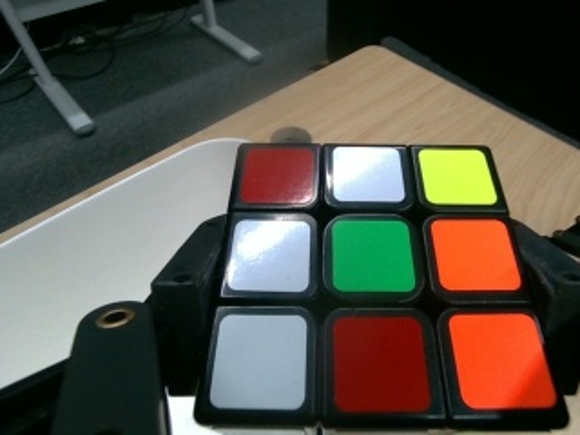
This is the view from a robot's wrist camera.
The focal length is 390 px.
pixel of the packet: Not in the image.
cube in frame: Yes.
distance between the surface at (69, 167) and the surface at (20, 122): 34.7 cm.
